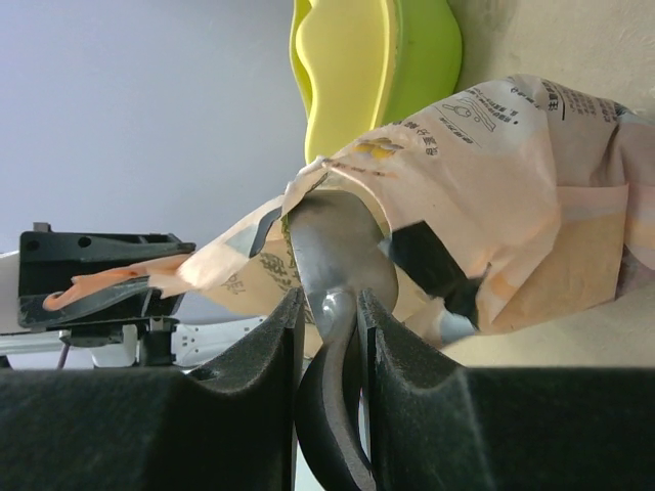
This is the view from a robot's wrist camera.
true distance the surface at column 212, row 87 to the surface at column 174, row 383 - 77 cm
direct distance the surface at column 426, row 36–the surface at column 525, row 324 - 29 cm
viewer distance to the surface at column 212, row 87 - 71 cm
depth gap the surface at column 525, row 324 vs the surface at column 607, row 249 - 3 cm
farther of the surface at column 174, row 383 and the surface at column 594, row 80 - the surface at column 594, row 80
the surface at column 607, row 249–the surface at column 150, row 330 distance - 64 cm
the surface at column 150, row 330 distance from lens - 65 cm
